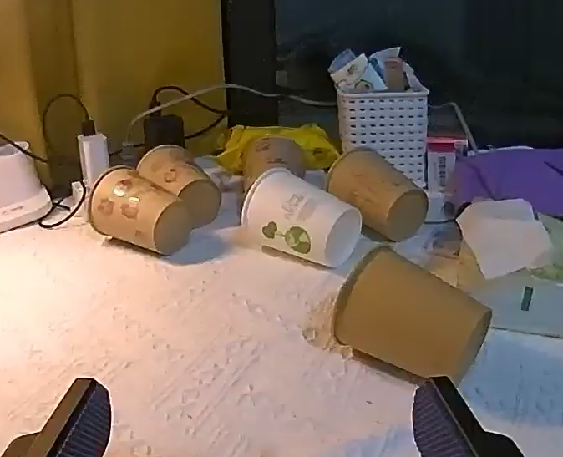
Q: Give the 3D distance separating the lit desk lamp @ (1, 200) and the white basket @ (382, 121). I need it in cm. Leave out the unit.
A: 45.6
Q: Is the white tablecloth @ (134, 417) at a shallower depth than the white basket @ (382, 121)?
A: yes
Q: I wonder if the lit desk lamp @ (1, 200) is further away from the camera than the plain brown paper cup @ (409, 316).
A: yes
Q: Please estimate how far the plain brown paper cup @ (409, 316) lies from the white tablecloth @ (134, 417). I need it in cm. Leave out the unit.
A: 16.9
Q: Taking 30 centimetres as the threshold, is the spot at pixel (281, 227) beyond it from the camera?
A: yes
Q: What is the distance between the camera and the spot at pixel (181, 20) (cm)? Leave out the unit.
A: 56.5
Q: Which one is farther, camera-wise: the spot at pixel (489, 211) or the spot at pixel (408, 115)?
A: spot at pixel (408, 115)
